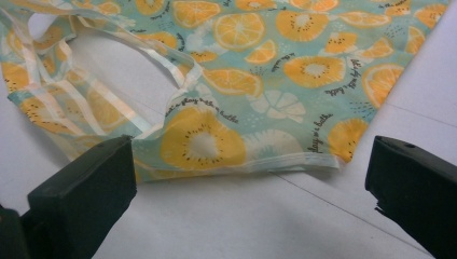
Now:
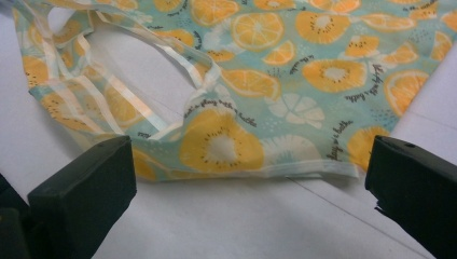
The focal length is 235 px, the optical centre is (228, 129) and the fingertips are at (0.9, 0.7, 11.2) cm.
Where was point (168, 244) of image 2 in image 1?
[154, 243]
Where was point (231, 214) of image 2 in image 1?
[216, 211]
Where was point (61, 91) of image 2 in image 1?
[42, 95]
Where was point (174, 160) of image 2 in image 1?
[155, 158]
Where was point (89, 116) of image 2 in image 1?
[71, 119]
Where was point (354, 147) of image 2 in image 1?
[334, 139]
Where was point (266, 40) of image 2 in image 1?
[248, 40]
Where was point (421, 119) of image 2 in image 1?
[399, 110]
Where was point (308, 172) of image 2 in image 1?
[291, 165]
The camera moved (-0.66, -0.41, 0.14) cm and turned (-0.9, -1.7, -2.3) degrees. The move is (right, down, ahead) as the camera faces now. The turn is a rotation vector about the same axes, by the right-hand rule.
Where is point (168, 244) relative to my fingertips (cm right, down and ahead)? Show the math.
Same point in image 1: (154, 243)
Lens distortion: small, but the shift is too small to rely on once the turn is undone
Estimated depth ≈ 13.0 cm
Right of the camera = (x - centre x) × depth / focal length = (168 - 228) × 13.0 / 235 = -3.3 cm
Down from the camera = (y - centre y) × depth / focal length = (244 - 129) × 13.0 / 235 = 6.4 cm
From the fingertips = (right, down, depth) - fingertips = (-3.3, 6.4, 13.0) - (0.9, 0.7, 11.2) = (-4.2, 5.7, 1.8) cm
Between the fingers? no
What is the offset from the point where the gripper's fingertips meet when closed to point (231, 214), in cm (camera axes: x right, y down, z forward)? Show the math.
Same point in image 1: (216, 211)
Lens distortion: small
Without the rotation = (216, 211) rotated by (0.9, 1.7, 2.3) degrees = (220, 206)
Shift in x = 220 - 231 = -11 px
Pixels from centre = 220 - 228 = -8 px
Depth = (focal length × move right - pixels from centre × move ahead) / shift = (235 × (-0.66) - (-8) × 0.14) / (-11) = (-155.1 - (-1.12)) / (-11) = -153.98 / (-11) = 14.0 cm
Right of the camera = (x - centre x) × depth / focal length = (231 - 228) × 14.0 / 235 = 0.2 cm
Down from the camera = (y - centre y) × depth / focal length = (214 - 129) × 14.0 / 235 = 5.1 cm
From the fingertips = (right, down, depth) - fingertips = (0.2, 5.1, 14.0) - (0.9, 0.7, 11.2) = (-0.7, 4.4, 2.8) cm
Between the fingers? no
